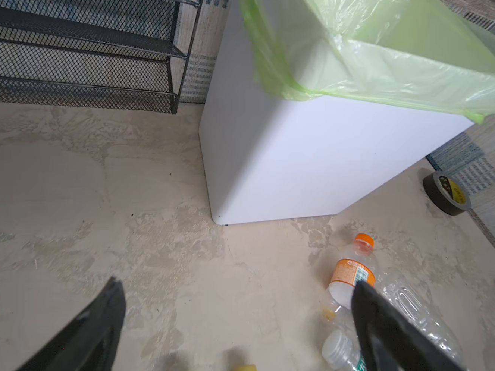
From this photo, how wide is the white cap at (338, 347), in inches?
Around 1.5 inches across.
Work out how far the white cap at (338, 347) is from the dark tape roll at (447, 195). Give it in inches.
It's about 19.7 inches.
Okay, the white cap at (338, 347) versus the dark tape roll at (447, 195): which one's closer to the camera?
The white cap is closest.
